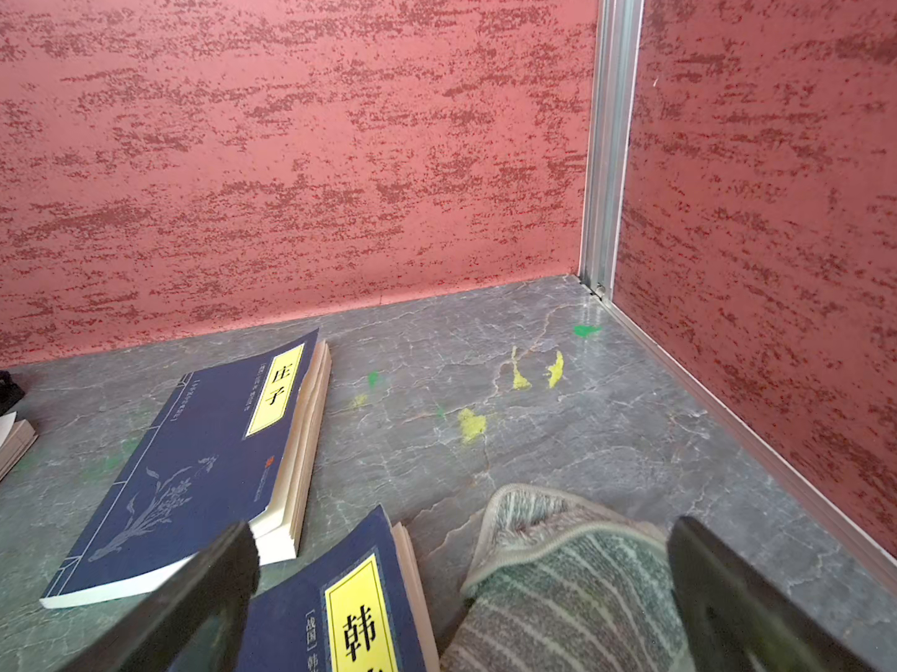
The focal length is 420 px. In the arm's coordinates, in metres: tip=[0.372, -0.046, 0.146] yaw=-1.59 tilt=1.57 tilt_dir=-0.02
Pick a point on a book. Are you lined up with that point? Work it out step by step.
Book: pixel (335, 607)
Where the gripper would land, going straight down: below the image
Error right in the image ≈ -0.069 m
Error up in the image ≈ 0.052 m
Image right, in the arm's axes = (cos(yaw), sin(yaw)) = (cos(-1.59), sin(-1.59)) = (-0.019, -1.000)
Image up, in the arm's axes = (-sin(yaw), cos(yaw)) = (1.000, -0.019)
Move = error right × image right + error up × image up = -0.069 × (-0.019, -1.000) + 0.052 × (1.000, -0.019) = (0.053, 0.068) m
Goal = tip + move = (0.372, -0.046) + (0.053, 0.068) = (0.425, 0.022) m
Length of the move = √(0.053² + 0.068²) = 0.086 m
Lined up (within 0.02 m)? 0.086 ≥ 0.02, so no
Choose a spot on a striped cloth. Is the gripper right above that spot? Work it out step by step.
Striped cloth: pixel (567, 588)
Where the gripper would land, going straight down: below the image
Error right in the image ≈ 0.041 m
Error up in the image ≈ 0.069 m
Image right, in the arm's axes = (cos(yaw), sin(yaw)) = (cos(-1.59), sin(-1.59)) = (-0.019, -1.000)
Image up, in the arm's axes = (-sin(yaw), cos(yaw)) = (1.000, -0.019)
Move = error right × image right + error up × image up = 0.041 × (-0.019, -1.000) + 0.069 × (1.000, -0.019) = (0.068, -0.042) m
Goal = tip + move = (0.372, -0.046) + (0.068, -0.042) = (0.440, -0.088) m
Length of the move = √(0.068² + (-0.042)²) = 0.080 m
Lined up (within 0.02 m)? 0.080 ≥ 0.02, so no
